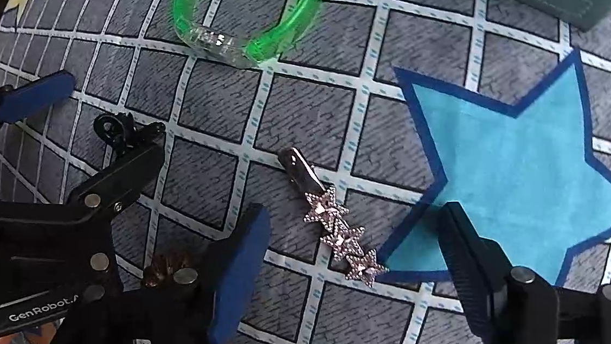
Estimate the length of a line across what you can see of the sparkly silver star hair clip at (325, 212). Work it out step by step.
Real size: about 6.3 cm
Edges: (281, 149), (373, 282)
Apparent size = sqrt((373 - 281)^2 + (282 - 149)^2) = 162 px
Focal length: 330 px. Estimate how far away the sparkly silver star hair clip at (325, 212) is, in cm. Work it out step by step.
Depth = focal length * real size / apparent size = 330 * 6.3 / 162 = 12.8 cm
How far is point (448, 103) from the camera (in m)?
0.13
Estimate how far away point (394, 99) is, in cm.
13.4
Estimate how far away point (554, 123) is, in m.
0.12
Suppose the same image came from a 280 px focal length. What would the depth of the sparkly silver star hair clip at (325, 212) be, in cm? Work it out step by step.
Depth = focal length * real size / apparent size = 280 * 6.3 / 162 = 10.9 cm
